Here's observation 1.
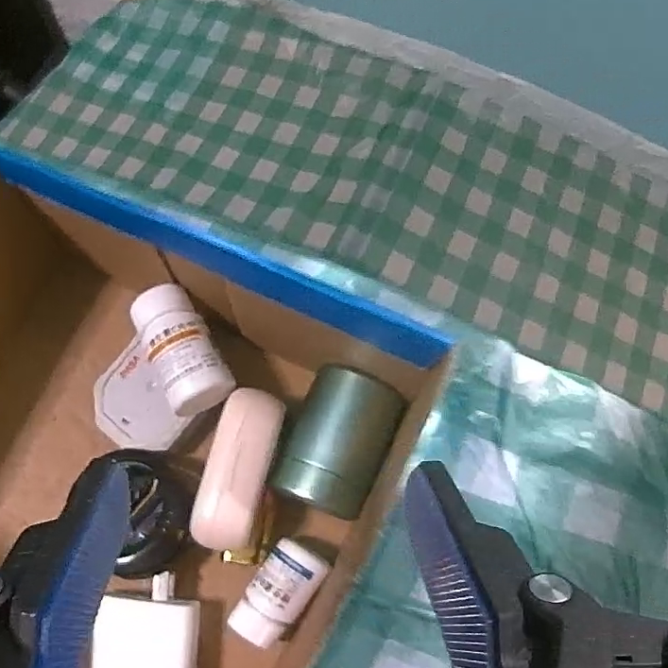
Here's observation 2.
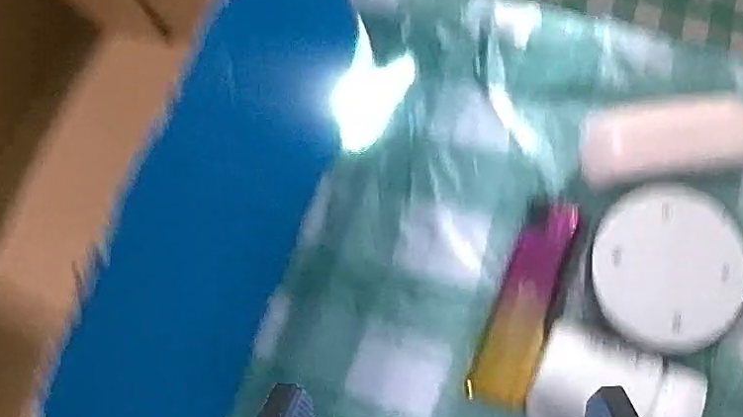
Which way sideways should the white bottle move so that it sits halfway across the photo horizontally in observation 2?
left
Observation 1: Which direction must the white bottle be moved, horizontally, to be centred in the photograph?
right
